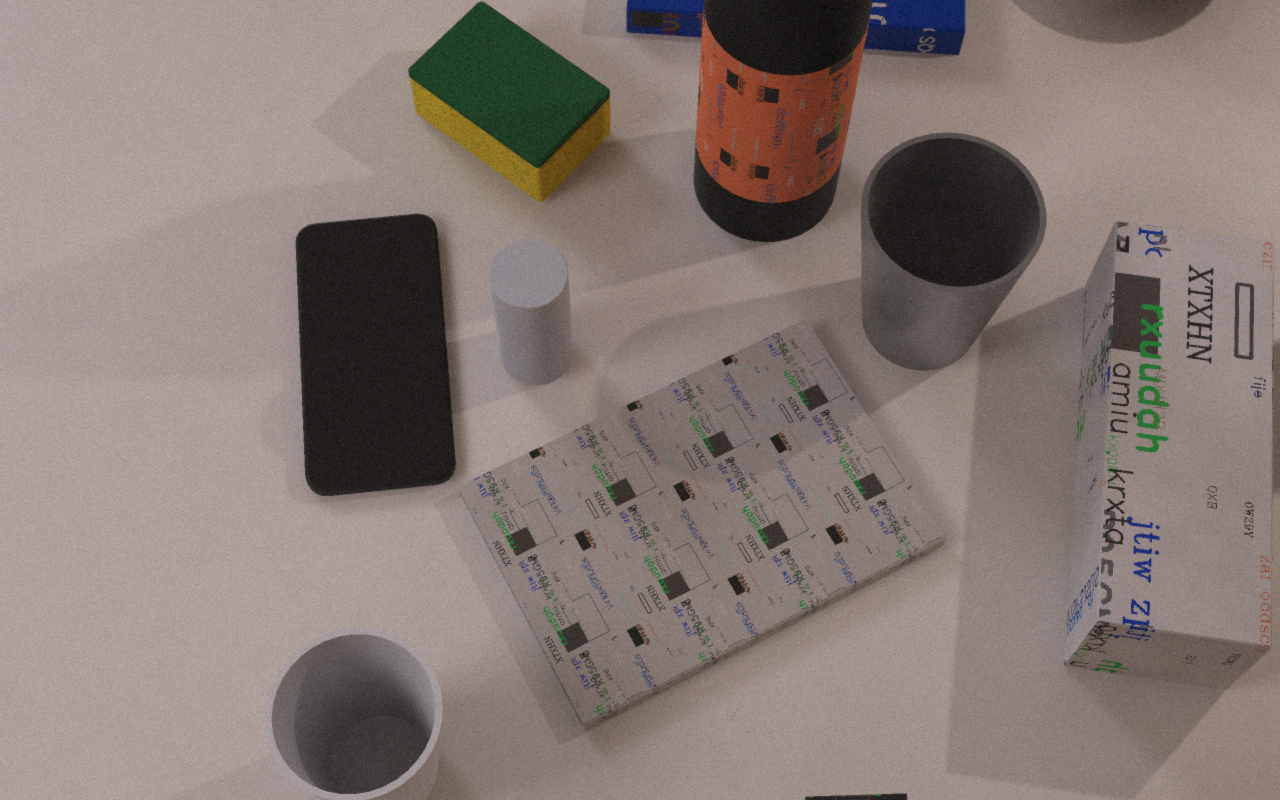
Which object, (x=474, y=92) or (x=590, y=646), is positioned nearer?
(x=590, y=646)

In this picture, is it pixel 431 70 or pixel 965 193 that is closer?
pixel 965 193

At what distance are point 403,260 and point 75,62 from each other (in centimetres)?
22.7

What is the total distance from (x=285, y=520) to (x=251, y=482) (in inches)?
1.06

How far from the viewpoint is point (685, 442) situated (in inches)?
35.20

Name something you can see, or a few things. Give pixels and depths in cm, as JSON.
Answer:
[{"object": "cup", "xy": [946, 239], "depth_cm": 91.7}, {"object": "box", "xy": [1174, 459], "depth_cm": 82.9}]

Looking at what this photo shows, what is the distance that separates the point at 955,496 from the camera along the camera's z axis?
893 mm

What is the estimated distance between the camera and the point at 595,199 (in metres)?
0.963

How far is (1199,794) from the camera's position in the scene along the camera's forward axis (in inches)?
32.78

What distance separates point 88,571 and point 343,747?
15.5 centimetres

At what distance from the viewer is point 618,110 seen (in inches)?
38.84

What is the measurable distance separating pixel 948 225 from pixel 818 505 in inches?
6.14

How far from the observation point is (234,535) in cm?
88.3

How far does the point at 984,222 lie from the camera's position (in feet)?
2.923

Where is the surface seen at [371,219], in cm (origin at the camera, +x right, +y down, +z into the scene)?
(-14.0, -9.4, 94.8)

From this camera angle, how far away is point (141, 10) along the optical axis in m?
1.013

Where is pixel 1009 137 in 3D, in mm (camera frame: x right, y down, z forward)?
(199, -141, 981)

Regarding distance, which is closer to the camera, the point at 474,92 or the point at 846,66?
the point at 846,66
